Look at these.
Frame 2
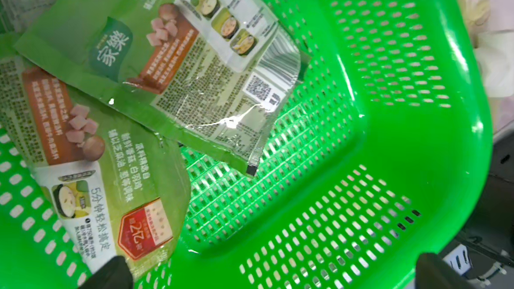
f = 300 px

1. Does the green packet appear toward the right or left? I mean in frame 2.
Left.
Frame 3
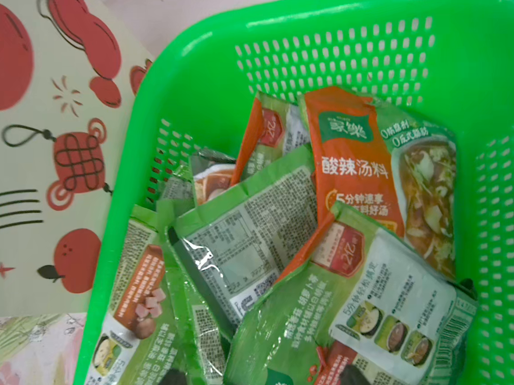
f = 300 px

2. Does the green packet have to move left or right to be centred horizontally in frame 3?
Left.
